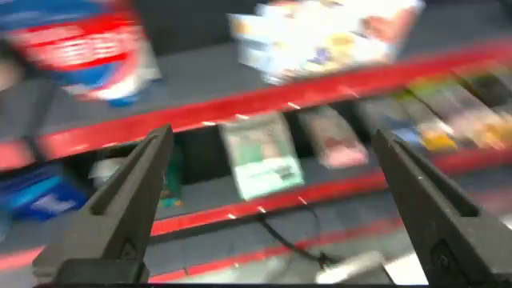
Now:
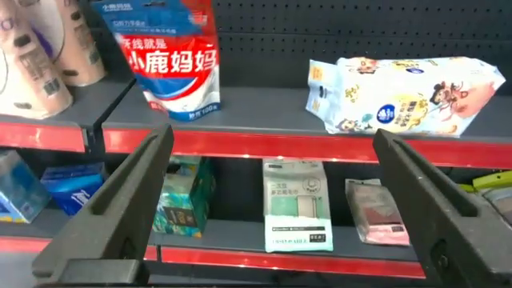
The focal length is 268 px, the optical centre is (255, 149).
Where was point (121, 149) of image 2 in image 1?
[71, 150]
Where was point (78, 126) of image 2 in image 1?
[13, 140]
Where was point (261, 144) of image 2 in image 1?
[212, 111]
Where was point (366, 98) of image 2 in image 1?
[298, 43]
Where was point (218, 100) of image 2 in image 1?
[158, 76]
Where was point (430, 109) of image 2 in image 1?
[360, 42]
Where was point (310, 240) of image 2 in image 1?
[282, 179]
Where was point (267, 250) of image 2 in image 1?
[245, 197]
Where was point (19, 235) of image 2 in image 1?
out of view
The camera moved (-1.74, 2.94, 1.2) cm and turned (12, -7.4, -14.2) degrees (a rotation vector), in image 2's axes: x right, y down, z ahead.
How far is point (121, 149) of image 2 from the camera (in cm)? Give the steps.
Same point in image 1: (71, 150)
Lens distortion: small
Corrected for the turn = (71, 150) rotated by (-12, 7.4, 14.2) degrees = (115, 166)
Parallax in y = 166 - 149 = 17 px
Pixels from centre = 166 - 149 = 17 px
Depth = (focal length * move down - pixels from centre * move ahead) / parallax = (268 * 2.94 - 17 * 1.2) / 17 = (787.92 - 20.4) / 17 = 767.52 / 17 = 45.1 cm
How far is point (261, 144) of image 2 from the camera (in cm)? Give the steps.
Same point in image 1: (212, 111)
Lens distortion: small
Corrected for the turn = (212, 111) rotated by (-12, 7.4, 14.2) degrees = (251, 162)
Parallax in y = 162 - 144 = 18 px
Pixels from centre = 162 - 149 = 13 px
Depth = (focal length * move down - pixels from centre * move ahead) / parallax = (268 * 2.94 - 13 * 1.2) / 18 = (787.92 - 15.6) / 18 = 772.32 / 18 = 42.9 cm
